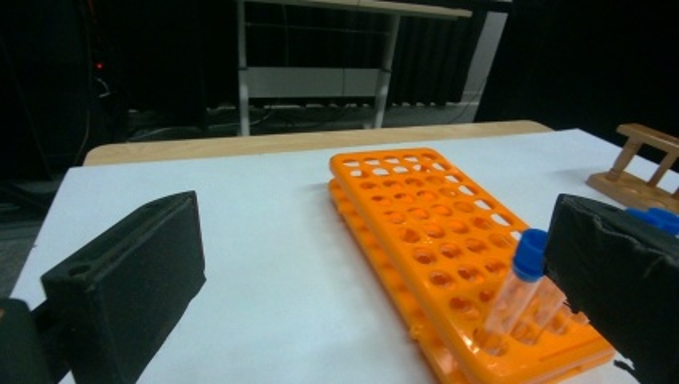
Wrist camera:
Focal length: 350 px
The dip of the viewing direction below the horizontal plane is 32 degrees.
